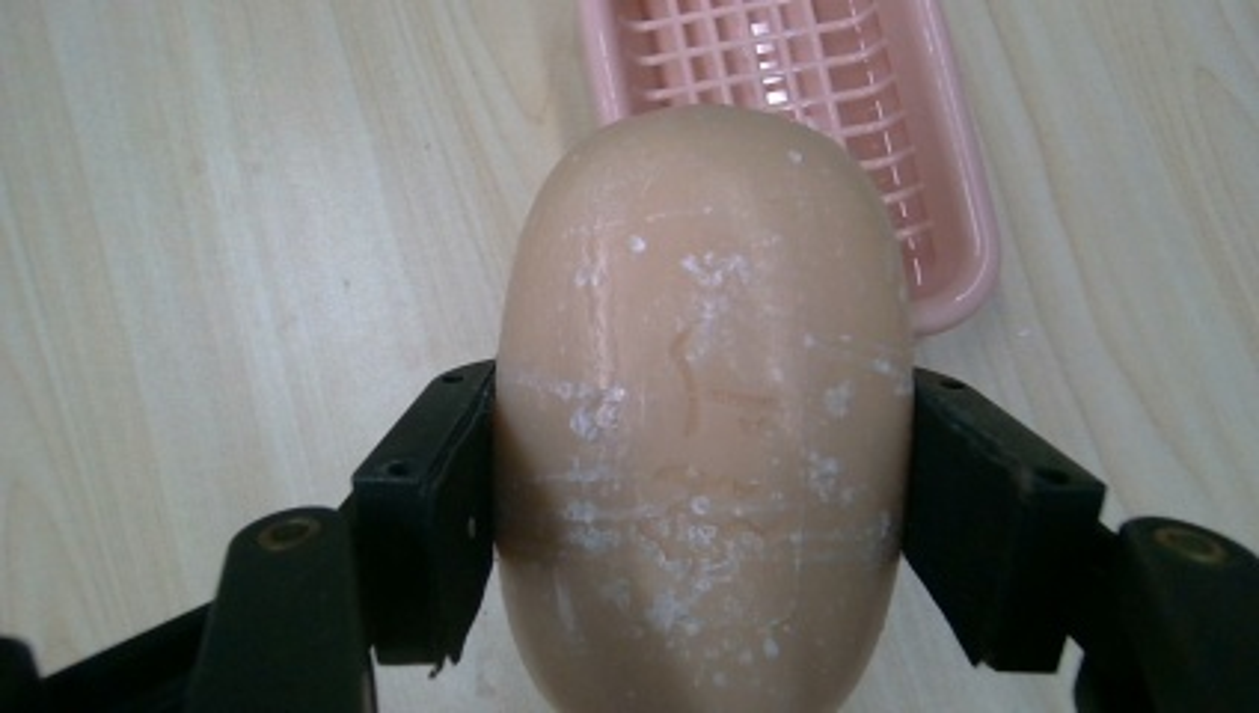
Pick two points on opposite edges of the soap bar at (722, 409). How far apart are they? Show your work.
Physical size ~ 5.1 cm
Edge pixels: (497, 409), (910, 409)
Size in pixels = 910 - 497 = 413 px
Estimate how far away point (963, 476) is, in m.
0.075
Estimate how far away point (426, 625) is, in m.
0.069
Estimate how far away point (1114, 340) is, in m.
0.177
